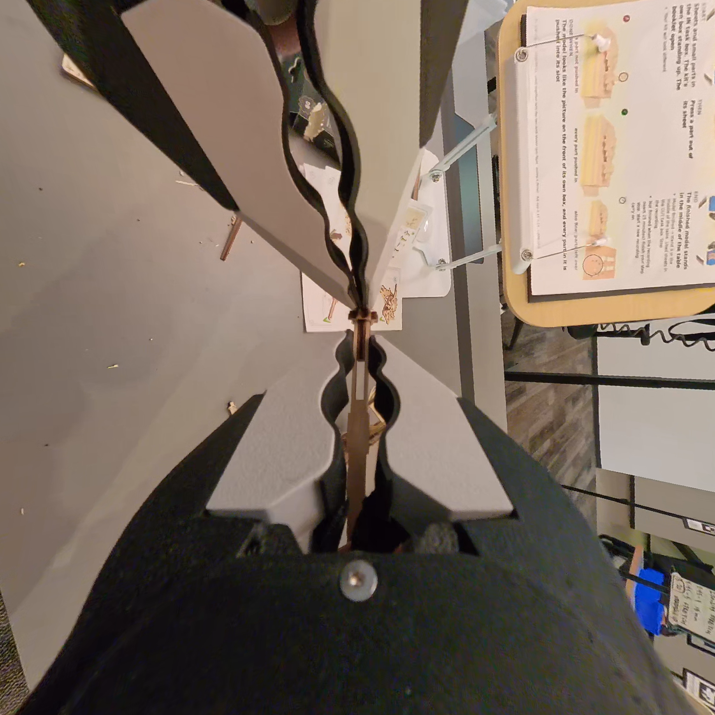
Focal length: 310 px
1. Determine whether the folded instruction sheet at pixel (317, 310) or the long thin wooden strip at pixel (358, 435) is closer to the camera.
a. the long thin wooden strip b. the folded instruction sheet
a
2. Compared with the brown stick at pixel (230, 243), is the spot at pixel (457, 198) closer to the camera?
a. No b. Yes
a
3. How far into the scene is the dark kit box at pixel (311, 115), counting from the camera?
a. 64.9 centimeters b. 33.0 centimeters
b
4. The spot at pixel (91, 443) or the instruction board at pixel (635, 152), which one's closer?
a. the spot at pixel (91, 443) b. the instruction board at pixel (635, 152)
a
